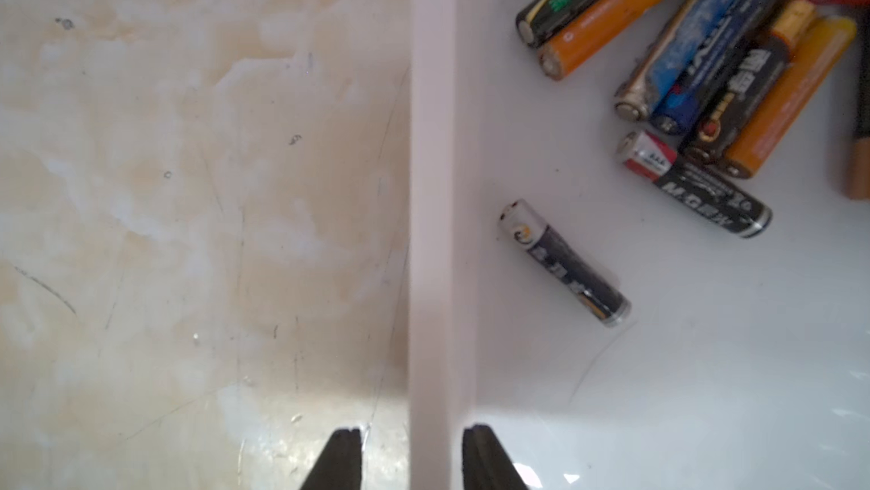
> how much further does the gripper need to advance to be level with the blue battery near [705, 76]
[inches] Number only.
2
> how much to nudge the hand left or right for the blue battery near [705, 76]
[inches]
right 3
> which way to nudge the arm for the black battery near [523, 223], left or right
right
> From the camera, how far is the black battery near [523, 223] in inches? Number only.
4
> What is the up/down distance the TCP must travel in the tool frame to align with the blue battery near [705, 76] in inches?
up 3
